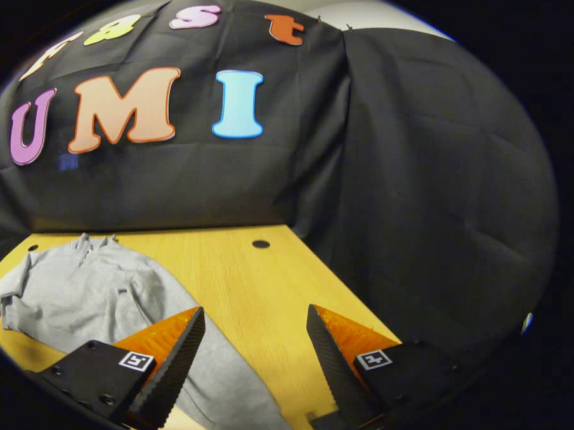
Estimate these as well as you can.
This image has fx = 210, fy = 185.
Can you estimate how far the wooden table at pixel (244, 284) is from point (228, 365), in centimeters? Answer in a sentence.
The Euclidean distance from point (228, 365) to the wooden table at pixel (244, 284) measures 22.0 cm.
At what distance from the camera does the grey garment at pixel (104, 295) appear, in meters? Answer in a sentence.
The grey garment at pixel (104, 295) sits 0.238 m from the camera.
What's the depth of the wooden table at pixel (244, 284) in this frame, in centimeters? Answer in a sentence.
Seen from the camera, the wooden table at pixel (244, 284) lies at a depth of 41.2 cm.
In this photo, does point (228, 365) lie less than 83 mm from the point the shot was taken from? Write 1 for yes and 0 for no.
0
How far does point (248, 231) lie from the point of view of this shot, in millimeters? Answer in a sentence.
In camera coordinates, point (248, 231) has a depth of 687 mm.
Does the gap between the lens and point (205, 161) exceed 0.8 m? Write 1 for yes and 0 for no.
0
